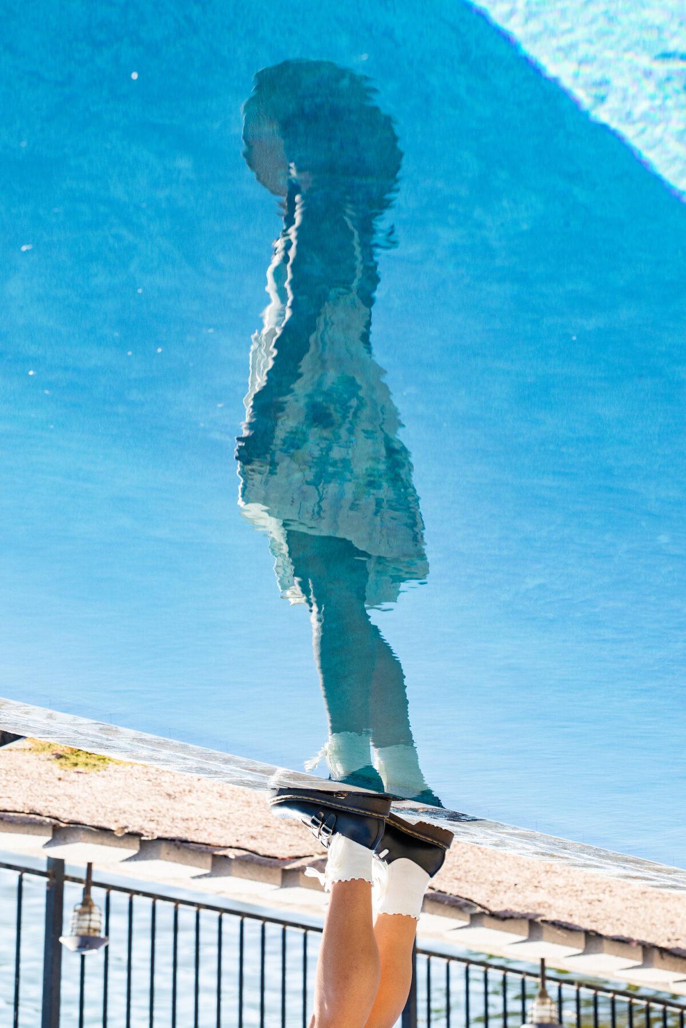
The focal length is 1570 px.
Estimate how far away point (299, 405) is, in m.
2.056
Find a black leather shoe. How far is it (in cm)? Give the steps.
Pixel: (334, 813)
Edge pixels: (270, 801), (385, 823)
Size in the image = sqrt((385 - 270)^2 + (823 - 801)^2) = 117 px
Actual size ≈ 23.0 cm
Depth = focal length * actual size / size in the image = 1570 * 23.0 / 117 = 308.6 cm
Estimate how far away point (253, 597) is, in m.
2.340
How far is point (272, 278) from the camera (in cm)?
199.9
